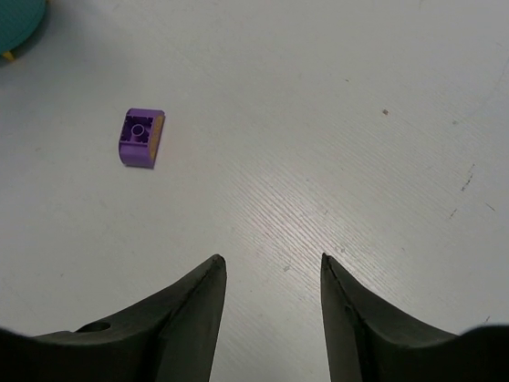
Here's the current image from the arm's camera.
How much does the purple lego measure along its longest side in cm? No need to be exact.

6

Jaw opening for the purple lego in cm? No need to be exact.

4

